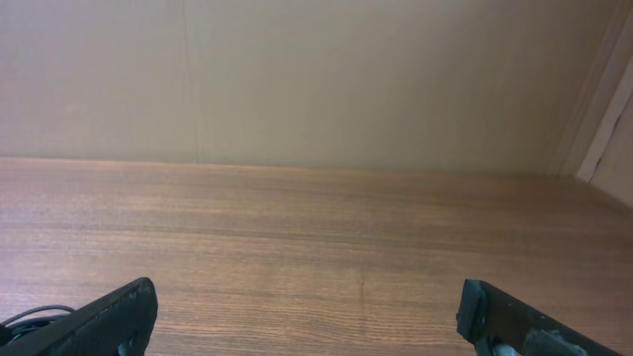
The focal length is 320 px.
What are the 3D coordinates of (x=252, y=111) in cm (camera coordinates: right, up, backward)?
(-11.3, 12.4, -59.9)

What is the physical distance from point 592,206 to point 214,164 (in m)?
0.68

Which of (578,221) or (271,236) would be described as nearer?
(271,236)

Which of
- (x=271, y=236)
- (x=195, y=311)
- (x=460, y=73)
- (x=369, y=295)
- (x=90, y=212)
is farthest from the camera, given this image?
(x=460, y=73)

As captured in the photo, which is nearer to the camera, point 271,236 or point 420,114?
point 271,236

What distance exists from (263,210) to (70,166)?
0.40 metres

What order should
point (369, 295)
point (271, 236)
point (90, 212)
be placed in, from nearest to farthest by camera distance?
point (369, 295) → point (271, 236) → point (90, 212)

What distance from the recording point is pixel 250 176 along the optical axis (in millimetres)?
583

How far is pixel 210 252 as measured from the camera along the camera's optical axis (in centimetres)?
39.2

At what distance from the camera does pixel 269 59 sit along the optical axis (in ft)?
1.84

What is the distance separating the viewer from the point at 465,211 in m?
0.50

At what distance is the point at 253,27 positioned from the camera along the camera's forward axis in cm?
53.9

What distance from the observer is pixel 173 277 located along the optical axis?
13.84 inches

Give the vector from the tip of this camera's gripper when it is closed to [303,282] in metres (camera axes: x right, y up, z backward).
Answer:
(-0.011, -0.080, -0.257)

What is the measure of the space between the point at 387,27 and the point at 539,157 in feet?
1.30

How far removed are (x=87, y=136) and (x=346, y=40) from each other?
20.83 inches

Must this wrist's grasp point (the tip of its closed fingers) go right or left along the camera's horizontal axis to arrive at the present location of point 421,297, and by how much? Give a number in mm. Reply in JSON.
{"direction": "right", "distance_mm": 115}

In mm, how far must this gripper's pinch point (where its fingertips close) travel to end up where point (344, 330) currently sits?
232

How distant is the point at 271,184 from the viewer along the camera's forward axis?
558 mm

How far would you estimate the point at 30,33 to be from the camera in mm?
547

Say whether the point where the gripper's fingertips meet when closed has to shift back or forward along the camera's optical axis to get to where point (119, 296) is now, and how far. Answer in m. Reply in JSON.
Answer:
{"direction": "back", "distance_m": 0.017}

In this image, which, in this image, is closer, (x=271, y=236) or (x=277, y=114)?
(x=271, y=236)

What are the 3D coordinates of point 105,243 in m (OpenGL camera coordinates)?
(-0.260, -0.083, -0.398)

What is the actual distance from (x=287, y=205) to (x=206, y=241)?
0.14 metres

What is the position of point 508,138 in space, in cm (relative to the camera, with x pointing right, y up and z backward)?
(37.6, 7.4, -61.1)

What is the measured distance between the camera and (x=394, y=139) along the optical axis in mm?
618

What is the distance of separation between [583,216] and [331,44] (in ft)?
1.60
